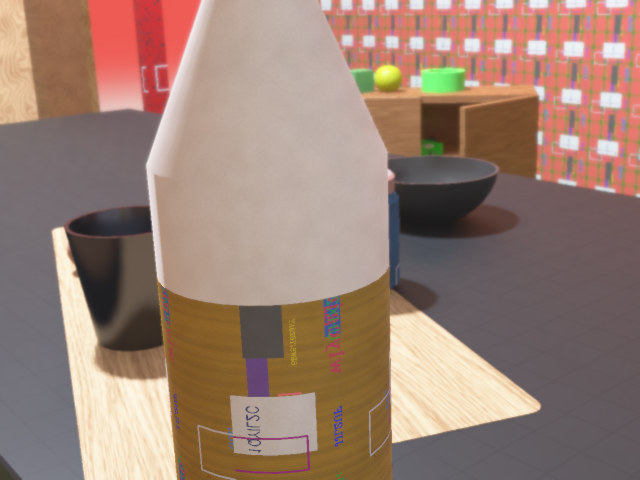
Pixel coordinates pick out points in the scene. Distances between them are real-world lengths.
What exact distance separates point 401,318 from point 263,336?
38.9 cm

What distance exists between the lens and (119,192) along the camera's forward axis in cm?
106.5

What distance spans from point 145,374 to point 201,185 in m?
0.34

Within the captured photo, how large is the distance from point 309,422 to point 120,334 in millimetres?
352

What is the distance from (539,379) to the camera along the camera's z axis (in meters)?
0.52

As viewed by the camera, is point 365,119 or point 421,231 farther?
point 421,231

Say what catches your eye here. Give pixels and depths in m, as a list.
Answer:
- cup (118, 276): 0.556 m

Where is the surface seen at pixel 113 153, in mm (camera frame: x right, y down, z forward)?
(-332, -139, 1339)

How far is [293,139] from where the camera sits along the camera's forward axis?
0.756ft

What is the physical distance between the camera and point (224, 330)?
0.24m

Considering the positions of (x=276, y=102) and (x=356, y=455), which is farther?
(x=356, y=455)

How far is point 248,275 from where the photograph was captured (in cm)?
23.6

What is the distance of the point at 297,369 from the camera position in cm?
24.5

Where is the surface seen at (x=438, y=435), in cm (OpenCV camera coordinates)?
(6.5, 10.7, 45.7)

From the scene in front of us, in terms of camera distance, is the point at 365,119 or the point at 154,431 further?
the point at 154,431

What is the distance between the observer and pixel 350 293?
24.6 centimetres

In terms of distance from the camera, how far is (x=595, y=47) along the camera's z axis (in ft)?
10.67

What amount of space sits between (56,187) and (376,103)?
1045mm
